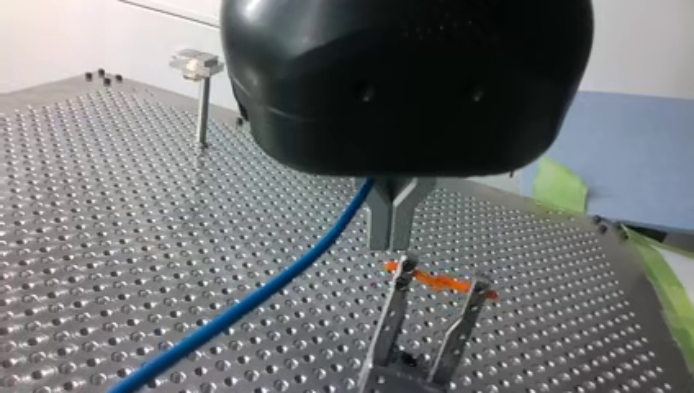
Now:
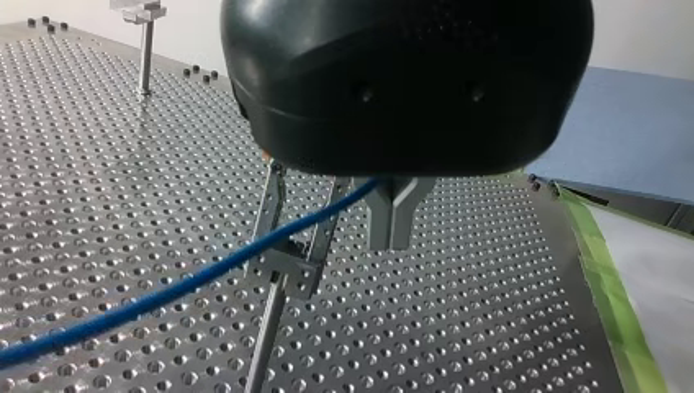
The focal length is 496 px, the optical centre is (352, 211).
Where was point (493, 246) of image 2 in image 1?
[570, 302]
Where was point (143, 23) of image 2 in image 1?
[201, 80]
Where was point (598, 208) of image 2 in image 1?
[669, 251]
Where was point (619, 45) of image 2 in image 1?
[673, 73]
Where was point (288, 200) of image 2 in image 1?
[353, 258]
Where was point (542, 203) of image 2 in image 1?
[612, 248]
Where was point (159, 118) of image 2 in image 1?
[218, 173]
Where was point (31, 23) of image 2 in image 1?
[88, 77]
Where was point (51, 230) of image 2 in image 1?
[124, 304]
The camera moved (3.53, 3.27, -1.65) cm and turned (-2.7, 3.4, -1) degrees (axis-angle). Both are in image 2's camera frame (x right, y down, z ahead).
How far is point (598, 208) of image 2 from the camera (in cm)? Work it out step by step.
Match in image 1: (669, 251)
Lens distortion: small
With the camera's turn undone = (669, 251) rotated by (2.7, -3.4, 1) degrees = (628, 232)
Shift in x = 628 - 598 = 30 px
Pixels from centre = 628 - 352 = 276 px
Depth = (focal length * move right - pixels from centre * move ahead) / shift = (496 * 3.53 - 276 * (-1.65)) / 30 = (1750.88 - (-455.4)) / 30 = 2206.28 / 30 = 73.5 cm
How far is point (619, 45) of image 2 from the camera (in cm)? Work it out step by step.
Match in image 1: (673, 73)
Lens distortion: small
With the camera's turn undone = (673, 73) rotated by (2.7, -3.4, 1) degrees = (639, 58)
Shift in x = 639 - 619 = 20 px
Pixels from centre = 639 - 352 = 287 px
Depth = (focal length * move right - pixels from centre * move ahead) / shift = (496 * 3.53 - 287 * (-1.65)) / 20 = (1750.88 - (-473.55)) / 20 = 2224.43 / 20 = 111.2 cm
